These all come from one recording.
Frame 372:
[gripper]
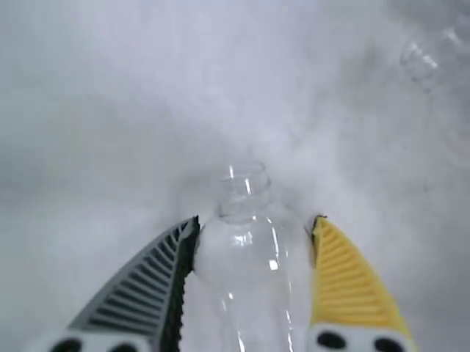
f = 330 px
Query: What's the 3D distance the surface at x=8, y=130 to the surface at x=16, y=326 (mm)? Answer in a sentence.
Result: The direct distance between the surface at x=8, y=130 and the surface at x=16, y=326 works out to 95 millimeters.
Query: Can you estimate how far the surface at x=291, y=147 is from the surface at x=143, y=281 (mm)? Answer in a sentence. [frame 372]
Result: The estimated distance from the surface at x=291, y=147 to the surface at x=143, y=281 is 69 millimeters.
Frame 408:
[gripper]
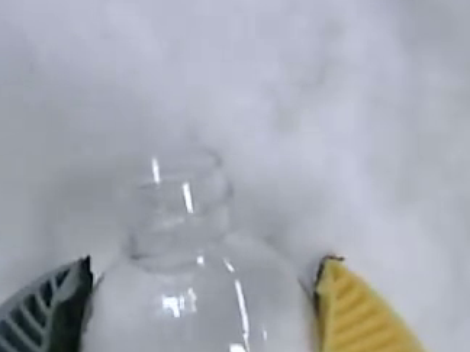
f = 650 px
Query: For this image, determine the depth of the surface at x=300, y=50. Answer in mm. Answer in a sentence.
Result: The surface at x=300, y=50 lies at roughly 122 millimeters from the camera.
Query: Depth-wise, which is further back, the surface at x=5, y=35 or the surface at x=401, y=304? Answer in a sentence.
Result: Of the two, the surface at x=5, y=35 and the surface at x=401, y=304, the farther is the surface at x=401, y=304.
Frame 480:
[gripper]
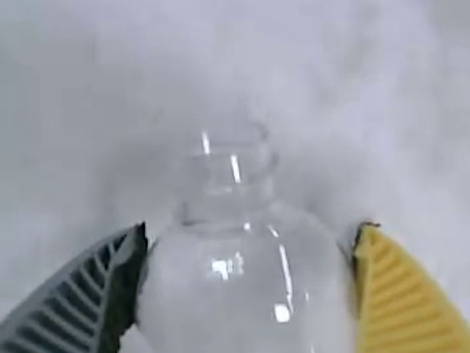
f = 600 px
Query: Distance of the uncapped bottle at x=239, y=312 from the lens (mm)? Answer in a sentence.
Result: The range from the camera to the uncapped bottle at x=239, y=312 is 130 millimeters.
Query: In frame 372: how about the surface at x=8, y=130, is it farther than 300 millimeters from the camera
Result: no
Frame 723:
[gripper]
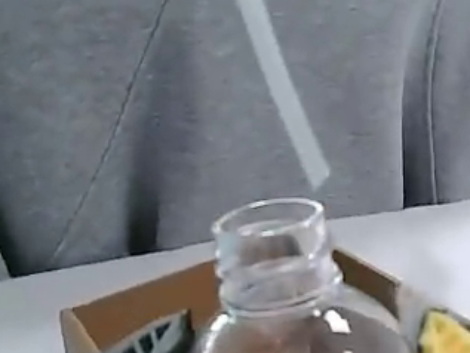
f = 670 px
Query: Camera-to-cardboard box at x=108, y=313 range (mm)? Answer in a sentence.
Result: The estimated depth of the cardboard box at x=108, y=313 from the camera is 361 millimeters.
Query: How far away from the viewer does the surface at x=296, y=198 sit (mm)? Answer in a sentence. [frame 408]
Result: The camera sees the surface at x=296, y=198 at a depth of 131 millimeters.
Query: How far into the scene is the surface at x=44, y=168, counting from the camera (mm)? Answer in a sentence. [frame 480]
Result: The camera is separated from the surface at x=44, y=168 by 129 millimeters.
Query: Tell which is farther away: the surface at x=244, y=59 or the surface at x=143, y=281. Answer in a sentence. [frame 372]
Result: Of the surface at x=244, y=59 and the surface at x=143, y=281, the more distant from the viewpoint is the surface at x=244, y=59.
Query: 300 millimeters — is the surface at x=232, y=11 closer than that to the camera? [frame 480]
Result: yes
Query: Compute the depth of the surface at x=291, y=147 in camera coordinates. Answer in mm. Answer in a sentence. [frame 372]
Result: Looking through the camera, the surface at x=291, y=147 is about 123 millimeters away.
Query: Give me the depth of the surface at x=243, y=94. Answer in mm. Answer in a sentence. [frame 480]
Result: Seen from the camera, the surface at x=243, y=94 lies at a depth of 123 millimeters.
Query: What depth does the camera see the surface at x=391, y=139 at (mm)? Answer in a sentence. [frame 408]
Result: Looking through the camera, the surface at x=391, y=139 is about 129 millimeters away.
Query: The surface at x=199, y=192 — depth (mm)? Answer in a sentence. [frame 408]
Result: Relative to the camera, the surface at x=199, y=192 sits at a depth of 128 millimeters.
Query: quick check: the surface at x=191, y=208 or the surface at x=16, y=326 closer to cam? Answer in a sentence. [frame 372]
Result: Of the surface at x=16, y=326 and the surface at x=191, y=208, the one nearer the lens is the surface at x=191, y=208.
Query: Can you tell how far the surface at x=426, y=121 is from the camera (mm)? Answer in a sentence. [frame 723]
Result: The camera's distance to the surface at x=426, y=121 comes out to 531 millimeters.
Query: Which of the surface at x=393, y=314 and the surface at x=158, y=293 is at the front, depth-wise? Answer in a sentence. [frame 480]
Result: Between the surface at x=393, y=314 and the surface at x=158, y=293, the one closer to the camera is the surface at x=393, y=314.
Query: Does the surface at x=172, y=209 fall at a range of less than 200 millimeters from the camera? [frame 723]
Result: no
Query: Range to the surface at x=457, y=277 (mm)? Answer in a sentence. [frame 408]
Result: The range from the camera to the surface at x=457, y=277 is 139 millimeters.
